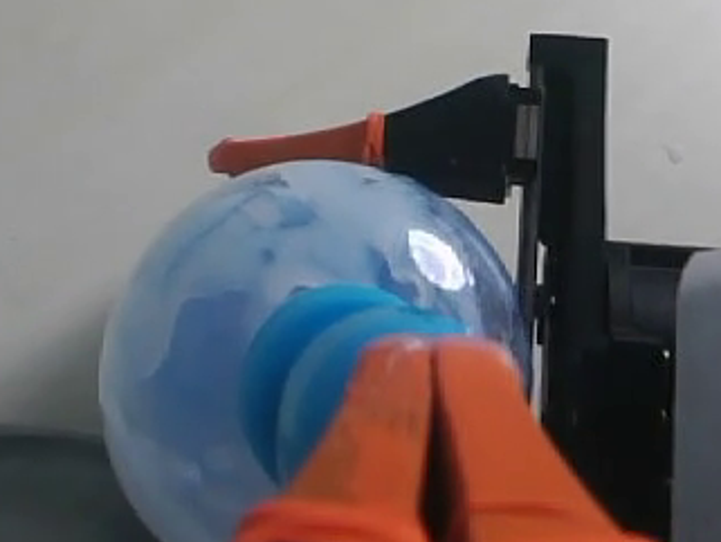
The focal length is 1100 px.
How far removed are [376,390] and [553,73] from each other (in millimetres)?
173

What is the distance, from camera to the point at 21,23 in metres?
0.405

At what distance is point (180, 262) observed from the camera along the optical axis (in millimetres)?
226

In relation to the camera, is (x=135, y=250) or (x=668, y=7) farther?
(x=668, y=7)

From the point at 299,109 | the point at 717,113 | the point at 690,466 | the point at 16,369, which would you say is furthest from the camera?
the point at 717,113

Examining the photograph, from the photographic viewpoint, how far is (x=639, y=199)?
1.432ft

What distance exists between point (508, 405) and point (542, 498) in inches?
0.62

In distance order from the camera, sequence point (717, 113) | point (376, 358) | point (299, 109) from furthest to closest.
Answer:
point (717, 113)
point (299, 109)
point (376, 358)

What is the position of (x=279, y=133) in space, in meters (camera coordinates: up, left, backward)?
(0.051, 0.030, -0.414)

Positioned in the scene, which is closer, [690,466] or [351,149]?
[690,466]

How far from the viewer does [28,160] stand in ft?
1.290

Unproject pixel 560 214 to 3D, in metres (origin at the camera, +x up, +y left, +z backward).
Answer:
(0.013, -0.047, -0.258)

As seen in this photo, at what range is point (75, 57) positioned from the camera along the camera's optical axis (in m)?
0.405

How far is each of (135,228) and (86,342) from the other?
0.042 metres

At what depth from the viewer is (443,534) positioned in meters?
0.101

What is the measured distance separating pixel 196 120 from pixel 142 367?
20.1 centimetres

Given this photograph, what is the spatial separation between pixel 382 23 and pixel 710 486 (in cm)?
27.9

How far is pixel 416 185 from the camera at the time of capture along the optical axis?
241mm

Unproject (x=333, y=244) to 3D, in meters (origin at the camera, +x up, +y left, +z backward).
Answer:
(0.005, 0.005, -0.216)

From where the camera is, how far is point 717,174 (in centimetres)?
44.7

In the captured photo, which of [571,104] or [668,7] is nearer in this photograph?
[571,104]

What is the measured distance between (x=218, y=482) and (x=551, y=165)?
106 millimetres

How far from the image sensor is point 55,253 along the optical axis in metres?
0.387
